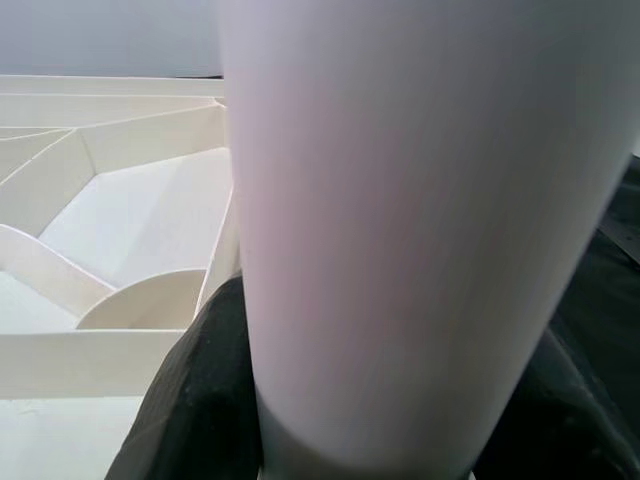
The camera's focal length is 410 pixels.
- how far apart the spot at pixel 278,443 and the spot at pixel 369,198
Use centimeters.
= 4
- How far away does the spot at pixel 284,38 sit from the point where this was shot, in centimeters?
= 4
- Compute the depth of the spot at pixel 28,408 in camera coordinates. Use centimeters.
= 14
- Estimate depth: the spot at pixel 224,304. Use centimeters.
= 7
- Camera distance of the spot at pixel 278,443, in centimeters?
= 6
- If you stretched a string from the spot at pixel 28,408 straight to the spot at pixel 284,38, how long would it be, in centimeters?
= 15
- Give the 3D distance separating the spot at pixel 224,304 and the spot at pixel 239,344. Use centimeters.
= 1
